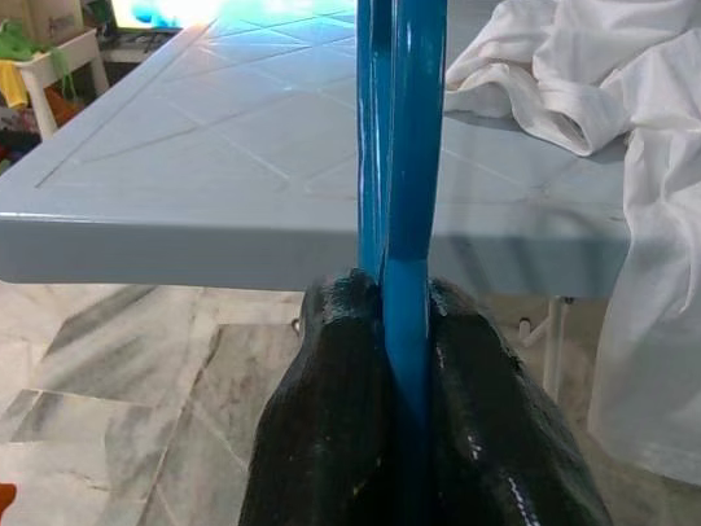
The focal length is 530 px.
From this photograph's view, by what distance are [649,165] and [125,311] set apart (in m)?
1.256

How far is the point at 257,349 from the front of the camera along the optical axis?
1.204 m

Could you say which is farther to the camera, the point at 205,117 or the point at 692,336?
the point at 205,117

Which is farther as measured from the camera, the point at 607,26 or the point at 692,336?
the point at 607,26

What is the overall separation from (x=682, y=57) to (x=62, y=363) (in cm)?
125.3

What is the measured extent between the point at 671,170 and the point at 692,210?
3.5cm

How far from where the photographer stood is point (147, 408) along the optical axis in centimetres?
107.4

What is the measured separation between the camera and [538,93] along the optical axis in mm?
352

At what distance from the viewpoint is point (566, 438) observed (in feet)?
0.201

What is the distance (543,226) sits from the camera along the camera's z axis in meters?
0.246

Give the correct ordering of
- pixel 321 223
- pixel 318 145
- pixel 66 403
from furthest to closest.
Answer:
pixel 66 403 > pixel 318 145 > pixel 321 223

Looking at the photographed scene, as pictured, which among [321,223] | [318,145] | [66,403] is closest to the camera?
[321,223]

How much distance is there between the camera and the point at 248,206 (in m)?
0.250

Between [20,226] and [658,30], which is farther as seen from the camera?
[658,30]

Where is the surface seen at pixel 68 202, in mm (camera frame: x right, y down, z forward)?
(-133, -28, 250)

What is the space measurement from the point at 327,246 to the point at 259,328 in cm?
104.8

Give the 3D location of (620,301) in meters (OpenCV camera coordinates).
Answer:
(0.131, 0.019, 0.256)

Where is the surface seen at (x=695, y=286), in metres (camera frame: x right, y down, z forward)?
(0.159, 0.011, 0.241)

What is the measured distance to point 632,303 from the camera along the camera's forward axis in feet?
0.833

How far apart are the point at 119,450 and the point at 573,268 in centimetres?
99.3

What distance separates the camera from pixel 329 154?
0.307 metres

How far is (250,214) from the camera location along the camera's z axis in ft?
0.801

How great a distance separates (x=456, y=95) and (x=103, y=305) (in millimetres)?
1207
